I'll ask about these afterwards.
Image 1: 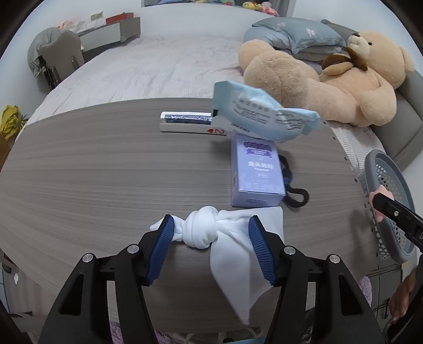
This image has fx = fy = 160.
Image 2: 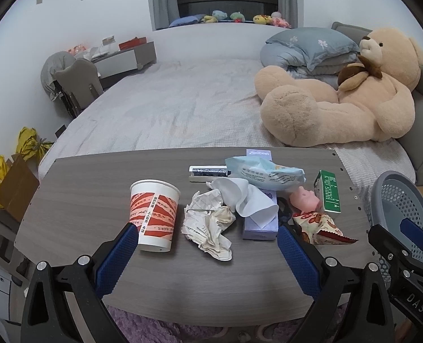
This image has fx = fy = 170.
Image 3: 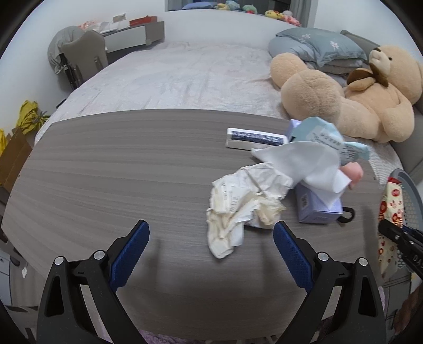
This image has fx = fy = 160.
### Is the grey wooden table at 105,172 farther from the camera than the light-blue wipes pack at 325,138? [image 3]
Yes.

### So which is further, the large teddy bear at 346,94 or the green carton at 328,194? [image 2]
The large teddy bear is deeper.

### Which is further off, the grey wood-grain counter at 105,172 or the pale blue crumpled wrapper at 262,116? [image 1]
The grey wood-grain counter is farther.

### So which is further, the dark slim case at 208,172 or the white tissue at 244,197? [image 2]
The dark slim case is deeper.

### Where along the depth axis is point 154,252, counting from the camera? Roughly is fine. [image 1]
Its depth is about 7 cm.

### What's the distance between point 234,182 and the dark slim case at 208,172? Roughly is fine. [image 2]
Roughly 11 cm in a straight line.

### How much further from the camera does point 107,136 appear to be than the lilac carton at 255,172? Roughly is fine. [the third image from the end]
Point 107,136 sits 5 cm further back.

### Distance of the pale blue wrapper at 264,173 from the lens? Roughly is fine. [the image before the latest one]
Its depth is about 19 cm.

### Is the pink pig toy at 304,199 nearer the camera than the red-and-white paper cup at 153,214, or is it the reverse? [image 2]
The closer one is the red-and-white paper cup.

